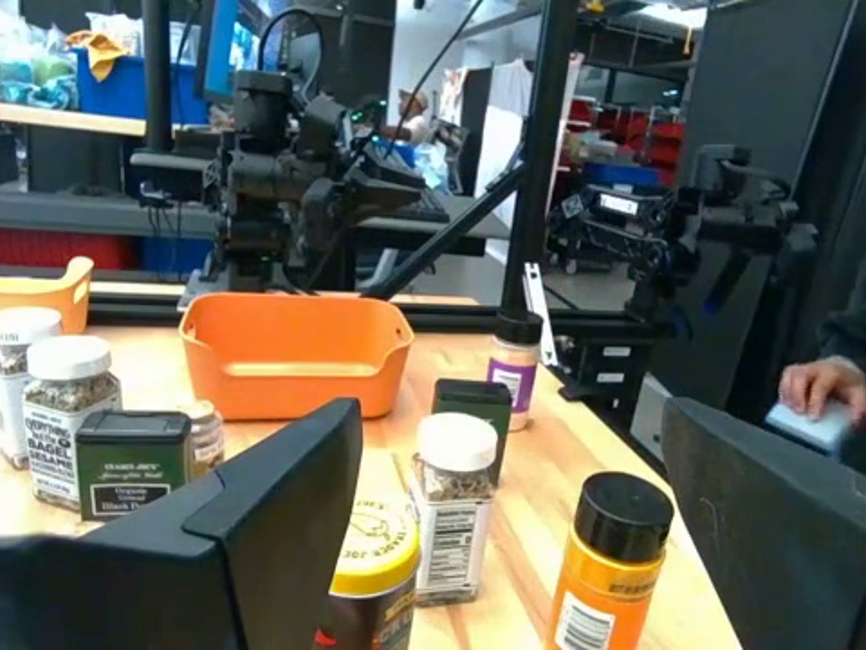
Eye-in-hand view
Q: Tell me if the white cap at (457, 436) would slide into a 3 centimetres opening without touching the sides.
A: no
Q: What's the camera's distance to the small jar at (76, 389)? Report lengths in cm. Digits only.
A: 37.2
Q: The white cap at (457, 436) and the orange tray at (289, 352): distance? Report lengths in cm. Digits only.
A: 37.1
